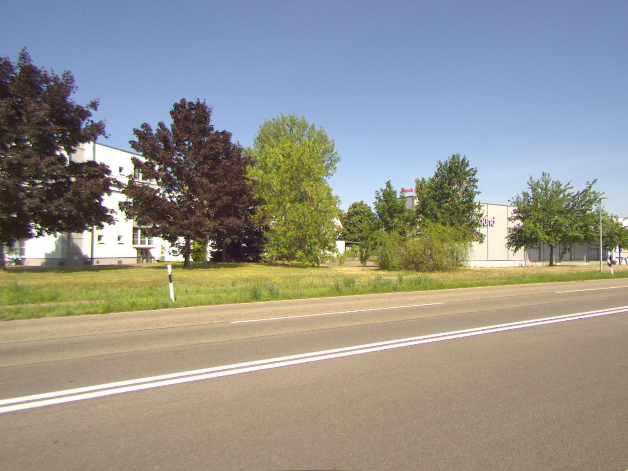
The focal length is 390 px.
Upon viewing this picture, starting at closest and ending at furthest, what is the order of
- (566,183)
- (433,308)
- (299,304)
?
(433,308), (299,304), (566,183)

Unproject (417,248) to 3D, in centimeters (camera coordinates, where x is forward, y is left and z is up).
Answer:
(2321, -623, -74)

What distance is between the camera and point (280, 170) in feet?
97.4

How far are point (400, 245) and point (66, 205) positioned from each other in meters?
18.8

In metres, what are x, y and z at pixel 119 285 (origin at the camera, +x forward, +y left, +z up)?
(14.15, 7.10, -1.77)

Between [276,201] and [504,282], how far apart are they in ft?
53.4

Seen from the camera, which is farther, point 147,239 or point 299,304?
point 147,239

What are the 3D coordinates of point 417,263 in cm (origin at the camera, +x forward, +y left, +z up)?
(2346, -628, -166)

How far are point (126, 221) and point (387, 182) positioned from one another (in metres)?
23.2

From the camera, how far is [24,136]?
1765 cm

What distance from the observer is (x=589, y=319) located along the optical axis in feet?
24.6

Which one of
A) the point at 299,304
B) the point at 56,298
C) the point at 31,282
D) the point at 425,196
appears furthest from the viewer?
the point at 425,196

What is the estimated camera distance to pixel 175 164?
21.4 m

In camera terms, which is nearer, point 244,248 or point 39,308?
point 39,308

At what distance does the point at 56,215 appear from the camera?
19740 mm

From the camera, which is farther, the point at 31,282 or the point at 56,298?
the point at 31,282

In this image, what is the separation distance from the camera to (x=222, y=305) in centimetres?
973

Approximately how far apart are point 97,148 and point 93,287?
21926 mm

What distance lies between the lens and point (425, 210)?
31140mm

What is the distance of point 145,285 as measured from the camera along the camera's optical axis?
14.4m

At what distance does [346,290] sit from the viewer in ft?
43.3

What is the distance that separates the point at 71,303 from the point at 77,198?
11285mm

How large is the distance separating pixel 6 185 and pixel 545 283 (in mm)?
23055
